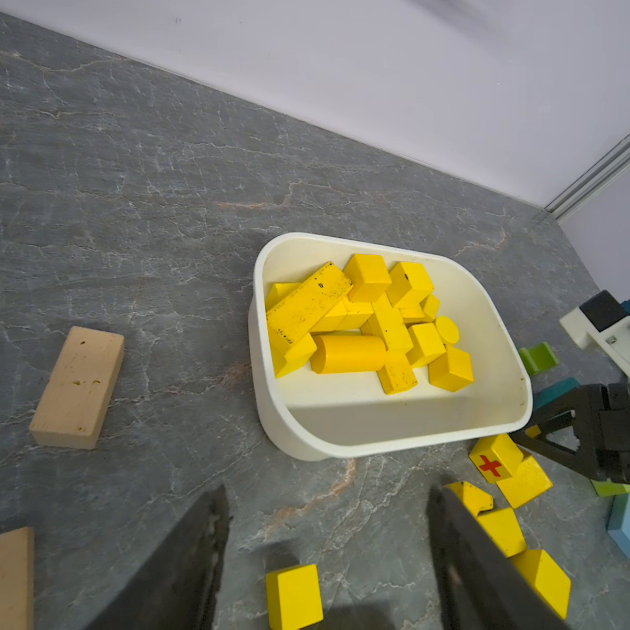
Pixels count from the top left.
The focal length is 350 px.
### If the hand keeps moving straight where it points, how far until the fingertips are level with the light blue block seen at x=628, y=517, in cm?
16.8cm ahead.

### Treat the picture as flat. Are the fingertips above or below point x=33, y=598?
In the picture, the fingertips are above point x=33, y=598.

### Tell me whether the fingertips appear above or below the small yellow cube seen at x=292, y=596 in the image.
In the image, the fingertips are above the small yellow cube seen at x=292, y=596.

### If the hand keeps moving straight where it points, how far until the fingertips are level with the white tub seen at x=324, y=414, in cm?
15.7cm ahead.

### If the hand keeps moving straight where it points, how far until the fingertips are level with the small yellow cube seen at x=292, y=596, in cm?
4.6cm ahead.

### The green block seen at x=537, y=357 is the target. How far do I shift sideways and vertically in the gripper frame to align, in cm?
You'd move 25.6cm right and 14.7cm down.

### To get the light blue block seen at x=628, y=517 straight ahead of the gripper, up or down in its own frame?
It's down in the gripper's frame.

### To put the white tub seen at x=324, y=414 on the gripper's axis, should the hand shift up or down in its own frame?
It's down in the gripper's frame.

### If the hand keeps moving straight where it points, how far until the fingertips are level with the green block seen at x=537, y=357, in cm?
28.6cm ahead.

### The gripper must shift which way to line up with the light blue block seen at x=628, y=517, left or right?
My answer: right.

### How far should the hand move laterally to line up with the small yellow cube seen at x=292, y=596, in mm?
From here, 15mm left.

